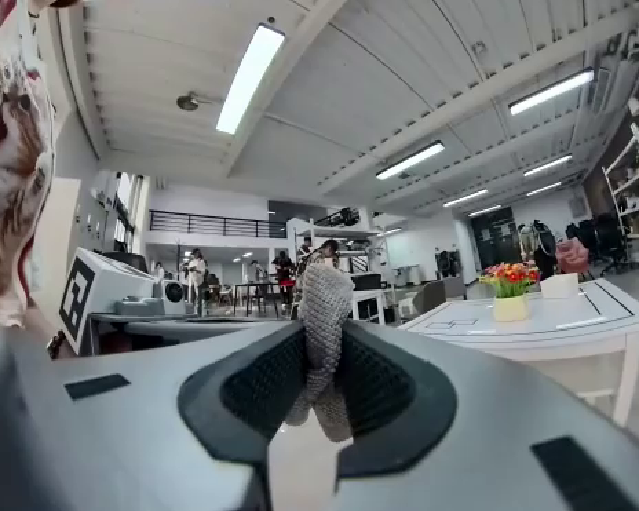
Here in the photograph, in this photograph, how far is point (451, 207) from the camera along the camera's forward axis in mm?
4893

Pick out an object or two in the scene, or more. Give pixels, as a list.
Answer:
- grey knitted cloth (322, 338)
- pot (510, 309)

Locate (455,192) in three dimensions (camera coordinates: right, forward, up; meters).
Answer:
(3.822, 5.011, 1.665)

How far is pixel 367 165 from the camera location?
3246mm

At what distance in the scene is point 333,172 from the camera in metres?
3.795

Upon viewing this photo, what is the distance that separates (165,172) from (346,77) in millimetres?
2949

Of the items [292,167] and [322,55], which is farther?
[292,167]

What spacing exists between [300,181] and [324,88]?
7.569 ft

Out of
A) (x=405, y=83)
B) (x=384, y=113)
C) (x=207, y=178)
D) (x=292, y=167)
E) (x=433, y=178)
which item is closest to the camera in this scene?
(x=405, y=83)

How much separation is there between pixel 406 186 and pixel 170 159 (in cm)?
496.7

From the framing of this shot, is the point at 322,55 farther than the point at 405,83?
No

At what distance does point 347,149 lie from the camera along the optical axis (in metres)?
3.035

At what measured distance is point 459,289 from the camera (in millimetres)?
2549

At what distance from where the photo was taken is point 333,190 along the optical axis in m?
4.491

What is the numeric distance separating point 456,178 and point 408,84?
11.901ft

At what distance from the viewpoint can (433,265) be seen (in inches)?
204.09

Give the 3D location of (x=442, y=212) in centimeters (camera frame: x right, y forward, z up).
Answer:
(328.9, 496.1, 105.2)

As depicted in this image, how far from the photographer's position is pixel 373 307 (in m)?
3.153
